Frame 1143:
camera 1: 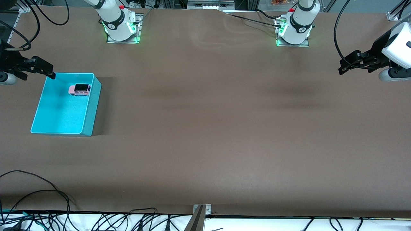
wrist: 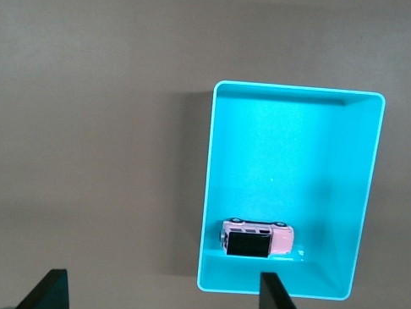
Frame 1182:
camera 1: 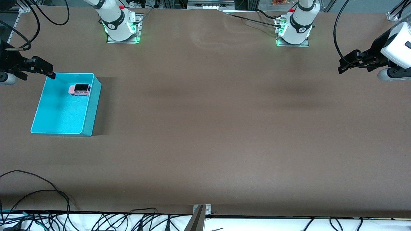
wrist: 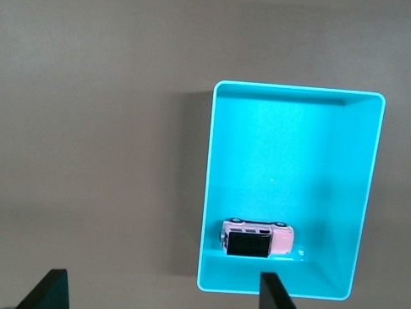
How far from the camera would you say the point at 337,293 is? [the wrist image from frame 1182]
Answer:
About 0.518 m from the camera.
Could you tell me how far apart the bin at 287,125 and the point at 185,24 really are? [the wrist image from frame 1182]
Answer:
It comes to 0.239 m.
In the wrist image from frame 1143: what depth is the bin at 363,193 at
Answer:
It's roughly 0.500 m from the lens.
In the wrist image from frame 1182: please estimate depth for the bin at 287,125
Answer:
0.569 m, roughly.
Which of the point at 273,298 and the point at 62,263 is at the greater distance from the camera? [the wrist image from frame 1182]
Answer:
The point at 62,263, I'd say.
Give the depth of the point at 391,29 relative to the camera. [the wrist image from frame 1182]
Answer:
Depth: 0.551 m.
